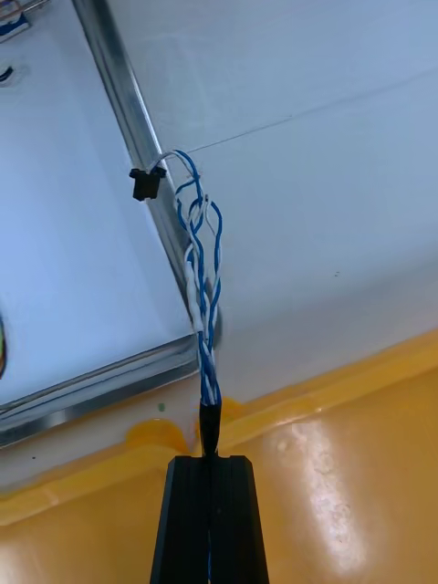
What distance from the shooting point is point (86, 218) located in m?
0.285

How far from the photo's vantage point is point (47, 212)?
28.2 centimetres

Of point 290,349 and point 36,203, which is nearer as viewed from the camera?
point 36,203

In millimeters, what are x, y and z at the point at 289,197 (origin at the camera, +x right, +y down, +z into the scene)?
(66, -79, 303)

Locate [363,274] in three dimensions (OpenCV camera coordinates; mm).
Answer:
(133, -15, 313)

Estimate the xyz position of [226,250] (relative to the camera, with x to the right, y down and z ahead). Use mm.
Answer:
(13, -34, 300)

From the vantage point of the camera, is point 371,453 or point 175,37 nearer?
point 175,37

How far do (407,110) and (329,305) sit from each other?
0.595 feet

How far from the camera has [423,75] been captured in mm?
308

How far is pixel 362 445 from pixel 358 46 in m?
0.345

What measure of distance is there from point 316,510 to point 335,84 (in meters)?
0.371

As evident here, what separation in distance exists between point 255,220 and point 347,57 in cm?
16.0

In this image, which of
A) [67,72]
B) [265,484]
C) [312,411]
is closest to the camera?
[312,411]

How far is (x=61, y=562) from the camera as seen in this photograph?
0.297 meters

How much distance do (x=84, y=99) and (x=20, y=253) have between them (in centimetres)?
13.1

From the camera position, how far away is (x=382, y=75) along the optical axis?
30.5cm

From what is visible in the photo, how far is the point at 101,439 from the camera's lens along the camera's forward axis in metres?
0.297

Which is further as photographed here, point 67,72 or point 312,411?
point 67,72

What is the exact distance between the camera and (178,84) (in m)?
0.288

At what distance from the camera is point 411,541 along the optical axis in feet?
1.074

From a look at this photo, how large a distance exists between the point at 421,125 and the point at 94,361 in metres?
0.344

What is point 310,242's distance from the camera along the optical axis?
307 millimetres

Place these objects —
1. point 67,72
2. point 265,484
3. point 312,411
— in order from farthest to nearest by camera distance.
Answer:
point 265,484, point 67,72, point 312,411
